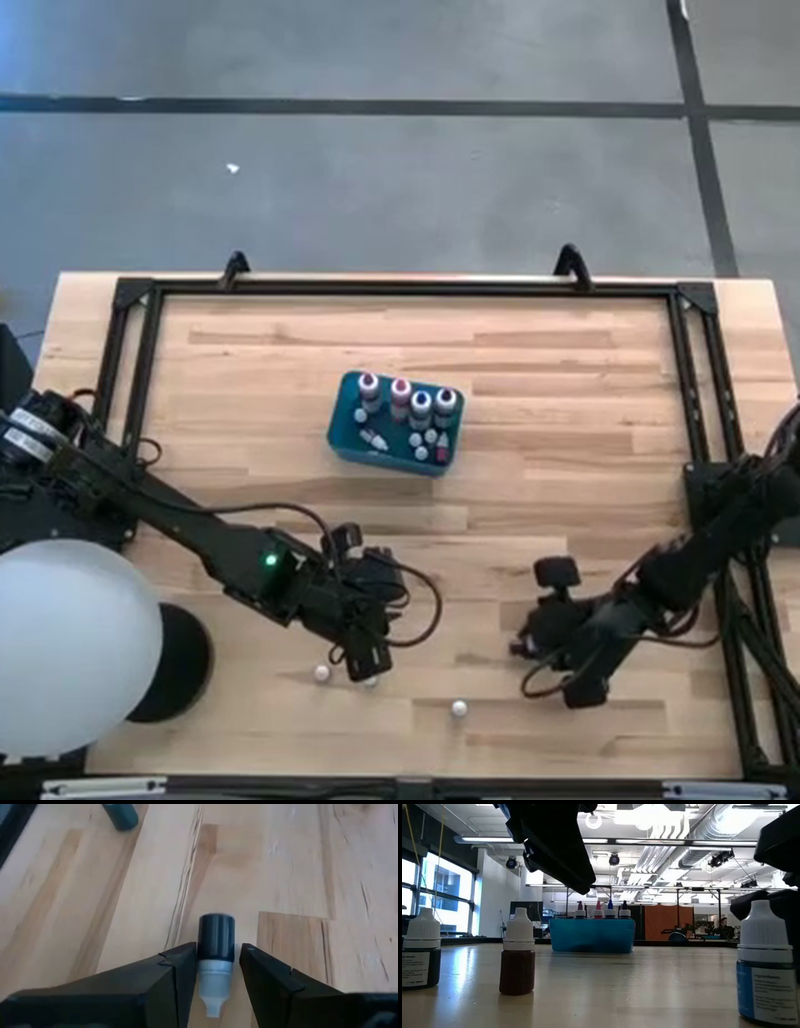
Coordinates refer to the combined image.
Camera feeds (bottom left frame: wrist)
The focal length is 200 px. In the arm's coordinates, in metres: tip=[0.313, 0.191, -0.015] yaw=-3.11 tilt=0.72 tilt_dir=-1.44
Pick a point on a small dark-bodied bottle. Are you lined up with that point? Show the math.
Small dark-bodied bottle: at (216, 938)
Where the gripper would land if it went straight down: (222, 951)
Gap right in the picture ≈ -0.003 m
Gap up in the picture ≈ 0.003 m
Picture right, in the arm's axes = (cos(yaw), sin(yaw)) = (cos(-3.11), sin(-3.11)) = (-1.000, -0.032)
Picture up, in the arm's axes = (-sin(yaw), cos(yaw)) = (0.032, -1.000)
Move = gap right · picture right + gap up · picture up = -0.003 · (-1.000, -0.032) + 0.003 · (0.032, -1.000) = (0.003, -0.003) m
Goal = tip + move = (0.313, 0.191) + (0.003, -0.003) = (0.316, 0.188) m
Distance to move = √(0.003² + (-0.003)²) = 0.004 m
Lined up (within 0.02 m)? 0.004 < 0.02, so yes
